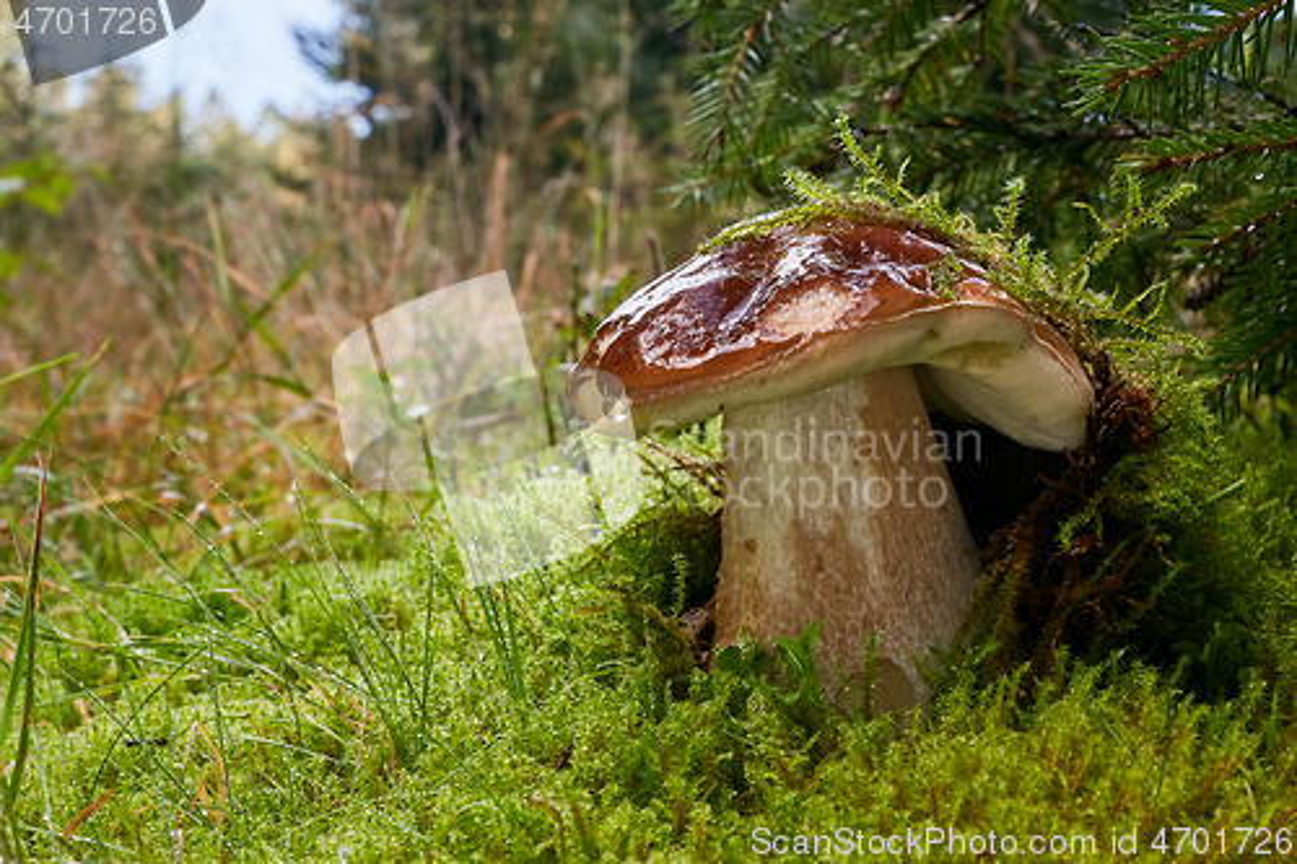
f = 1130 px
Measure the straight-line distance from the white mushroom stem at (846, 533) to the brown mushroom cap at (833, 333). I need it in centimetres. Answer: 7.2
7 cm: is the mushroom at (839, 424) wider than that? Return a boolean. Answer: true
Please tell me the depth of the white mushroom stem as seen from the camera. I need it in centimetres. Answer: 27.9
